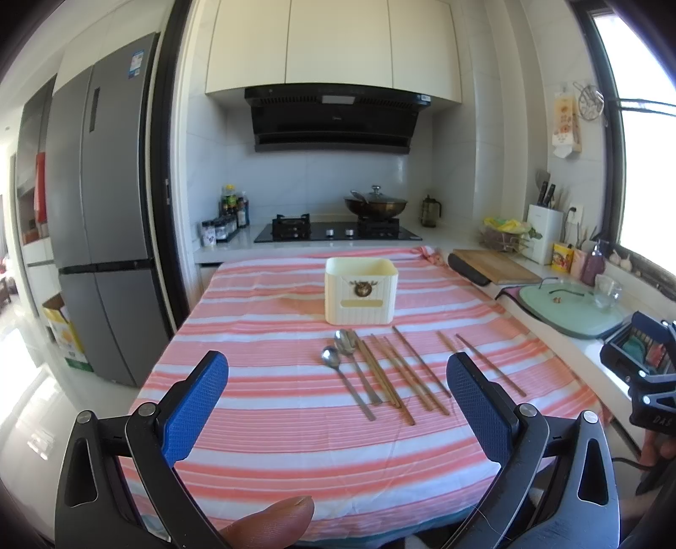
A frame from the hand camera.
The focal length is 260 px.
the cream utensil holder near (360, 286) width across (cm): 16
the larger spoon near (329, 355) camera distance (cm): 47
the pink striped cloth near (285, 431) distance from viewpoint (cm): 32
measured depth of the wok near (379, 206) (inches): 45
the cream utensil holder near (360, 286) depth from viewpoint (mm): 559
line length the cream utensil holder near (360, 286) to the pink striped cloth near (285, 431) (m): 0.33
